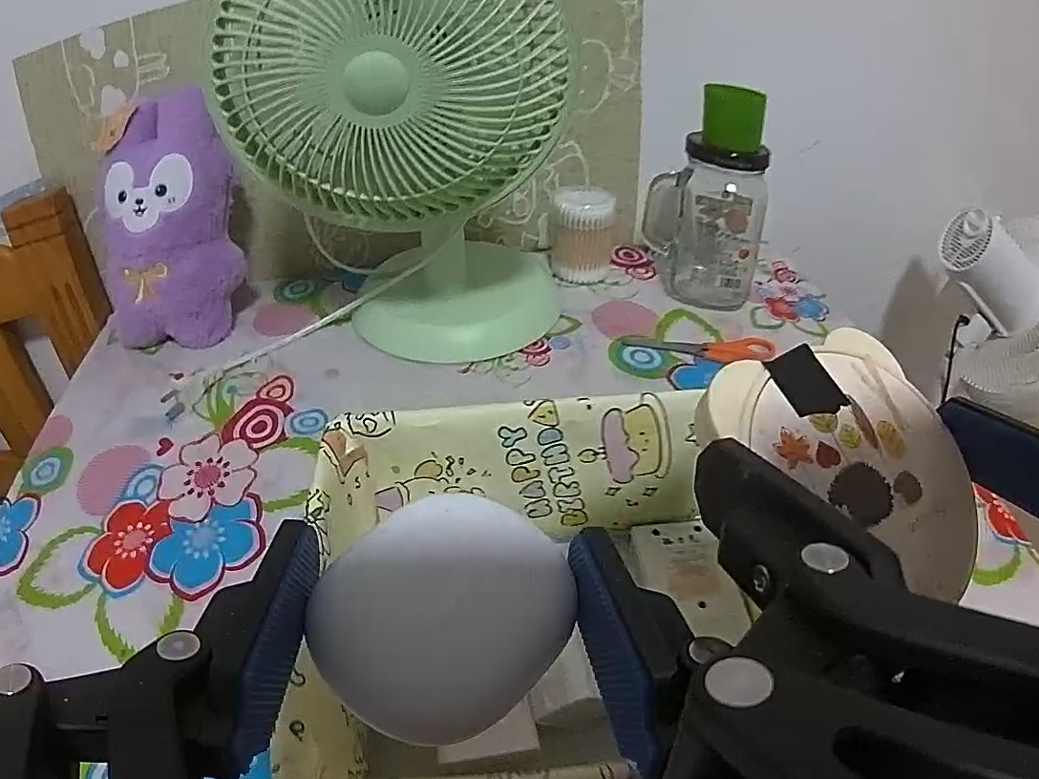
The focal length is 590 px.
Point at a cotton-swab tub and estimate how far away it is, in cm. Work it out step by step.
Location: (583, 235)
Opposite edges: (583, 186), (583, 284)
Apparent span = 284 - 186 = 98 px
Real span ≈ 8.8 cm
Depth = focal length · real span / apparent span = 590 · 8.8 / 98 = 53.0 cm
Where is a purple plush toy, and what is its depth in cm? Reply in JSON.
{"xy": [171, 221], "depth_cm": 42.7}
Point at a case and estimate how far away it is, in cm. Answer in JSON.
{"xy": [854, 471], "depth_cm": 10.4}
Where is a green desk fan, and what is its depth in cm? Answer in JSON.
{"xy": [395, 96], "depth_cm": 27.6}
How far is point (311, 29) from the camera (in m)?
0.262
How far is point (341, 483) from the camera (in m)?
0.227
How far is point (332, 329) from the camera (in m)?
0.482
